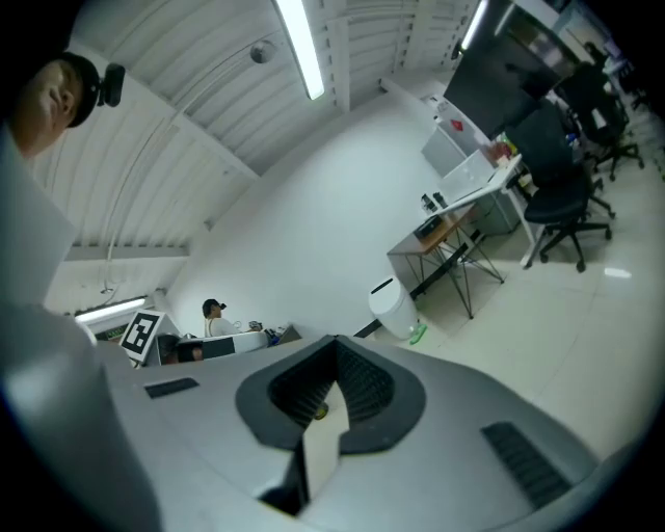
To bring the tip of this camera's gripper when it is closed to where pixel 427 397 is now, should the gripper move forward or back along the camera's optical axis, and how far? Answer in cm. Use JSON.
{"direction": "back", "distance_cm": 6.3}

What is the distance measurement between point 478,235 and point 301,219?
8.007 feet

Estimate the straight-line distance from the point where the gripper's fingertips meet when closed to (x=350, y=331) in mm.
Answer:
2105

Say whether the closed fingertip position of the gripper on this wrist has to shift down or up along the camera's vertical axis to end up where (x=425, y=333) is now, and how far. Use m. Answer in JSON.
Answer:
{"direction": "down", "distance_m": 0.615}

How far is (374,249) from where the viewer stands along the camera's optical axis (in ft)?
6.35

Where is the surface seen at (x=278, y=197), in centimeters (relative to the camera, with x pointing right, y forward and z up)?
(-75.6, 201.8, 87.9)

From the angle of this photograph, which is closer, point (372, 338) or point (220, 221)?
point (372, 338)

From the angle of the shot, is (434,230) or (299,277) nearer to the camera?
(434,230)

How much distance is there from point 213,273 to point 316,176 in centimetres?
216.6

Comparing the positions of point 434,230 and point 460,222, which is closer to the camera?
point 460,222

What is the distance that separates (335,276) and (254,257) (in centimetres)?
117.2

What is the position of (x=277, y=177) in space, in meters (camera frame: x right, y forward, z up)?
(-0.793, 2.010, 1.200)

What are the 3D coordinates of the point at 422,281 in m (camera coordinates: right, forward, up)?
(1.141, 1.872, -0.250)

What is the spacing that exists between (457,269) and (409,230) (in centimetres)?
80.1

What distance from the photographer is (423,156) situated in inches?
71.22

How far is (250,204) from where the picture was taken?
6.758 feet

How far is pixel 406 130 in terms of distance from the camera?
180.5cm

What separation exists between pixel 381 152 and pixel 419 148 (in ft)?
1.90

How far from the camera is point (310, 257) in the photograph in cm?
201.0

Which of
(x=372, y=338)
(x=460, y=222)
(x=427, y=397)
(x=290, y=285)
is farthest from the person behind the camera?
(x=290, y=285)

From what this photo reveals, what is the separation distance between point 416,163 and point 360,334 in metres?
2.46

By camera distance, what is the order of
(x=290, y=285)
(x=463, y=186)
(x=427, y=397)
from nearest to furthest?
(x=427, y=397) → (x=463, y=186) → (x=290, y=285)

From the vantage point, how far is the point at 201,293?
2.20m

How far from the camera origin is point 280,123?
1.59m

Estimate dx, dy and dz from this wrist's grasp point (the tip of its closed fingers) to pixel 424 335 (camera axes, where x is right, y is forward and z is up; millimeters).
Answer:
(844, 1160, -627)

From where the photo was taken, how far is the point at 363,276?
1.96 meters

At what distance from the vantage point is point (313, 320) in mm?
2041
